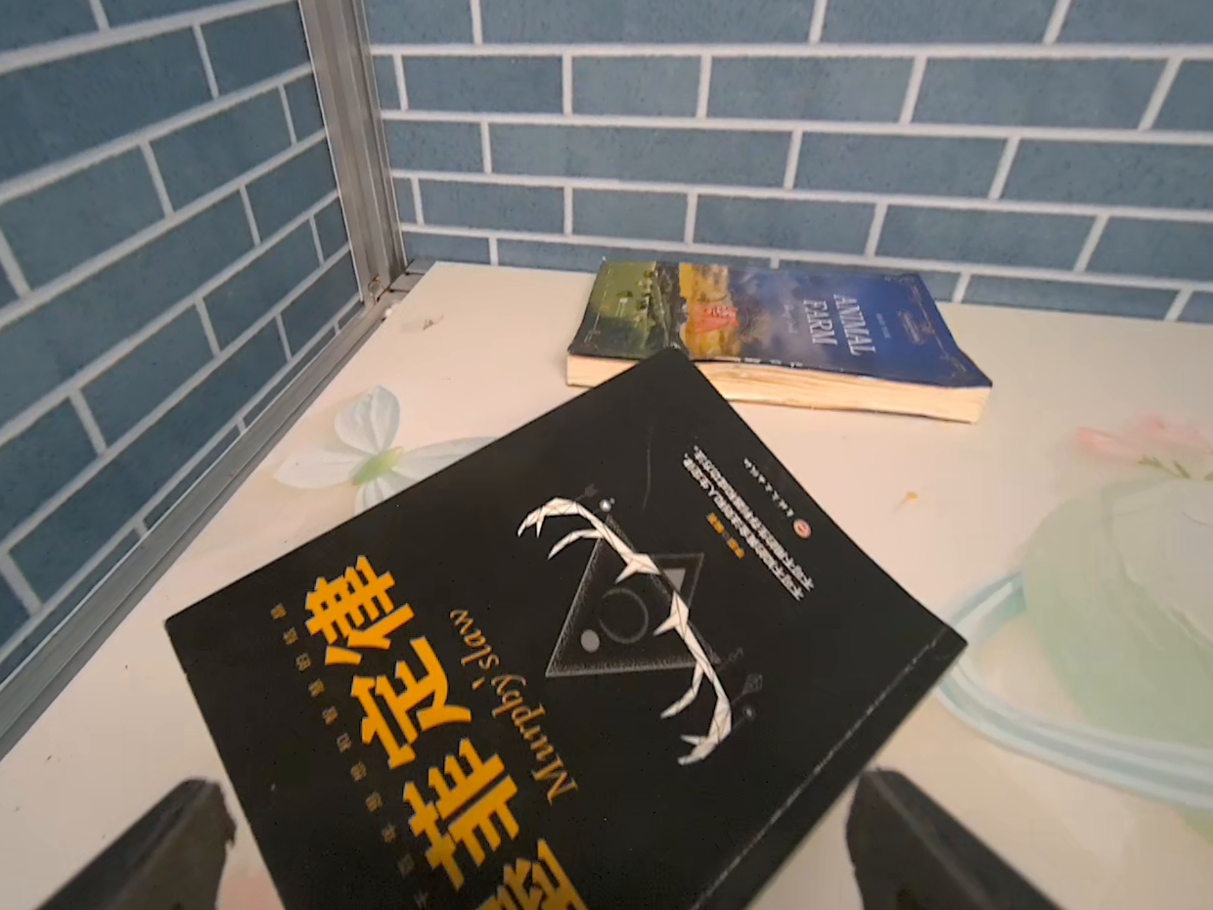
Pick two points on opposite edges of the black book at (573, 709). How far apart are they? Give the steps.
Real size ≈ 20.5 cm
Opposite edges: (271, 874), (862, 553)
Size in the image = √((862 − 271)² + (874 − 553)²) = 673 px
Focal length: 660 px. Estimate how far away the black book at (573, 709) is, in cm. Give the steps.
Distance from the camera = focal length × real size ÷ size in the image = 660 × 20.5 ÷ 673 = 20.1 cm
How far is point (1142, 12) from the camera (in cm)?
34.8
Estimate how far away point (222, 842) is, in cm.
9.3
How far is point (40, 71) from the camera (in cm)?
30.3
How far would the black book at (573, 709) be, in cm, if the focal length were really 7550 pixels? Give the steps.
Distance from the camera = focal length × real size ÷ size in the image = 7550 × 20.5 ÷ 673 = 230.0 cm
